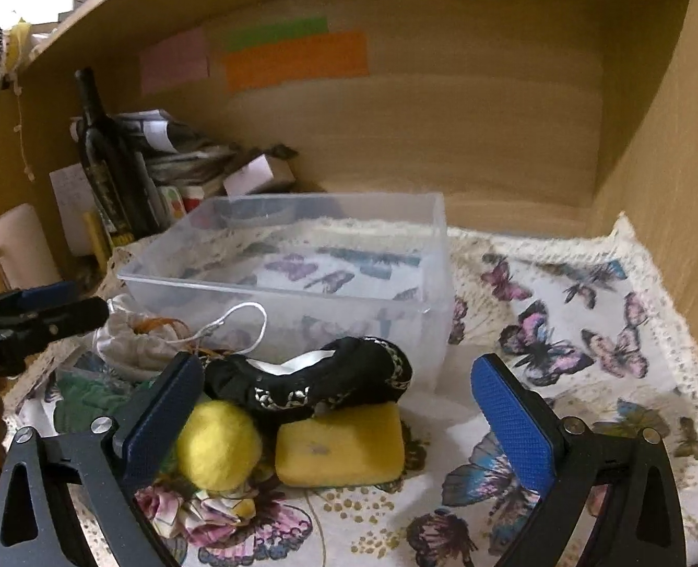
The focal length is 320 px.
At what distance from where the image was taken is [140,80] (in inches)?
14.24

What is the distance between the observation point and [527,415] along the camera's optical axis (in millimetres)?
71

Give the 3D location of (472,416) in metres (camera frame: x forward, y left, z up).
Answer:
(0.174, -0.075, -0.081)

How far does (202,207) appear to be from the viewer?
1.001ft

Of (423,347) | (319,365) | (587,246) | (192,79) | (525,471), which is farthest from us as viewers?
(192,79)

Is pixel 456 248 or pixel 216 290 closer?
pixel 216 290

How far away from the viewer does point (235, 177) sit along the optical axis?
360 mm

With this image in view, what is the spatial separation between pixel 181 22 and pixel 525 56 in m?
0.438

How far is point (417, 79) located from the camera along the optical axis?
1.026 ft

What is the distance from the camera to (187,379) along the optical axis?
0.298ft

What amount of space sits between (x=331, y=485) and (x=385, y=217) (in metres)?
0.232

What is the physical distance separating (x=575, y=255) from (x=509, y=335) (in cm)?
15.0

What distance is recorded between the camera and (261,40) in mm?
315

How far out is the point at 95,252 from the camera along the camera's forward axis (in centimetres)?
35.8

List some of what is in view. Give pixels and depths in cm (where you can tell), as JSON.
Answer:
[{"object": "yellow felt ball", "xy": [218, 444], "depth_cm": 12.1}, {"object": "clear plastic box", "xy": [287, 261]}, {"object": "black embroidered slipper", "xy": [314, 381], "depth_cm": 12.2}, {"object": "butterfly cloth", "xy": [580, 340], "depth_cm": 19.9}, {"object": "crumpled floral scrunchie", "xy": [199, 509], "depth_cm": 11.5}, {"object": "wooden side wall", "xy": [684, 183]}]

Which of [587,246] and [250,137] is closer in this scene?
[587,246]

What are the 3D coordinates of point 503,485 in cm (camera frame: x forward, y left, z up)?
(12.5, -7.7, -10.2)

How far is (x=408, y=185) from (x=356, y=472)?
13.45 inches
